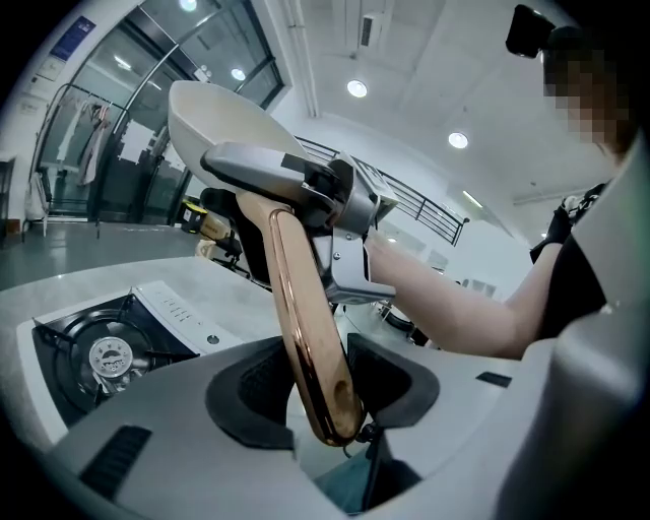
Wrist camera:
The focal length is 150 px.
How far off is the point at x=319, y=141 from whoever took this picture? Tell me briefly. 3.95 m or so.
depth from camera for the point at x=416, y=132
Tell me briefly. About 3.44 m from the camera.
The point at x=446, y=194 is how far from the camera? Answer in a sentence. The depth is 3.92 m.
